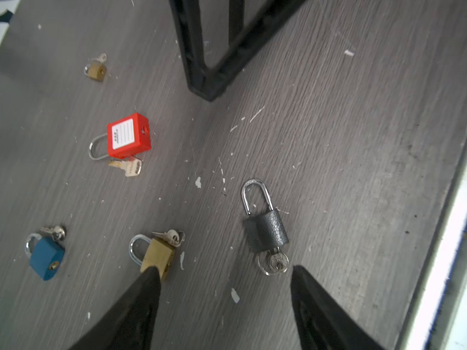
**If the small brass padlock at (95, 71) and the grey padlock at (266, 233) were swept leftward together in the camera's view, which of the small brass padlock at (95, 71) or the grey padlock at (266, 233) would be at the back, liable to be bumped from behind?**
the grey padlock

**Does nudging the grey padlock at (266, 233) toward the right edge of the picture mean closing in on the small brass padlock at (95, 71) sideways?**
no

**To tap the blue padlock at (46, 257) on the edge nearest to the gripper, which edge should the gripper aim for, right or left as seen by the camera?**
right

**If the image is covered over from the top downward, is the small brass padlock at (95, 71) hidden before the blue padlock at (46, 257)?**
yes

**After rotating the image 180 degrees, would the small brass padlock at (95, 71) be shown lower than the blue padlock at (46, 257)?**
yes

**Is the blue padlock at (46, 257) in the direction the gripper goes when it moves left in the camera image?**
yes

